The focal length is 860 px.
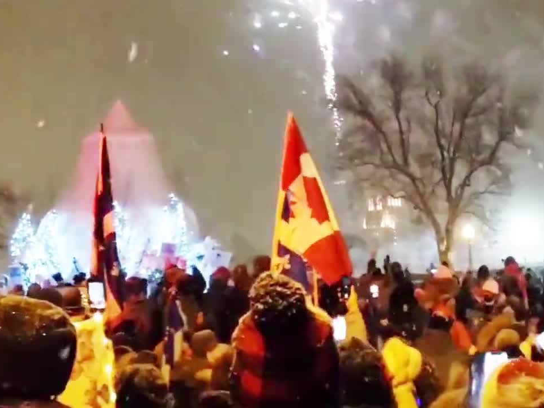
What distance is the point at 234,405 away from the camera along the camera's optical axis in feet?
10.5

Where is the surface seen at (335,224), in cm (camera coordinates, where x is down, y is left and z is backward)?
(12, -38, -513)

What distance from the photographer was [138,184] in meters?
34.7

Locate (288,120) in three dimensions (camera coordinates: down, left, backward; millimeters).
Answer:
(-526, -102, -5440)

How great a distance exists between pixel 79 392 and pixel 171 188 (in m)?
30.0

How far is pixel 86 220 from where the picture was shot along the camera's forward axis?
3314 centimetres

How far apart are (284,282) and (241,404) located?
0.49 meters

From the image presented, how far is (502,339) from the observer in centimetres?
496

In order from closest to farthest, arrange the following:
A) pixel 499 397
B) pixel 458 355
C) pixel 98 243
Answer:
1. pixel 499 397
2. pixel 458 355
3. pixel 98 243

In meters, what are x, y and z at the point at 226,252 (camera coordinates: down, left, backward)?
(1.66, 1.56, -29.43)

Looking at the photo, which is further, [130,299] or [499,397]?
[130,299]

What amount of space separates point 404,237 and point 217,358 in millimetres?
23871

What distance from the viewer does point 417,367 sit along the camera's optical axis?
436 cm

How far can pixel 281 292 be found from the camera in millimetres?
2986

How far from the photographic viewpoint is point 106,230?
662 centimetres

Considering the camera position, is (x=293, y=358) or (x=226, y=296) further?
(x=226, y=296)

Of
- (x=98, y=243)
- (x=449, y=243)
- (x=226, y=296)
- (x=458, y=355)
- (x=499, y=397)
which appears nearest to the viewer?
(x=499, y=397)

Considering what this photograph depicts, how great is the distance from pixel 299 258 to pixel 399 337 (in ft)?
2.45

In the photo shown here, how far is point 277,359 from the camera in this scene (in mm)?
3022

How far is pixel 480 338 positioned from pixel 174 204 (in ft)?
95.8

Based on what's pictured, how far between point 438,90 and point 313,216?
22.7m

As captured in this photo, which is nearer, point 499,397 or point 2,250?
point 499,397

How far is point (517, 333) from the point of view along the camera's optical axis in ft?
16.7
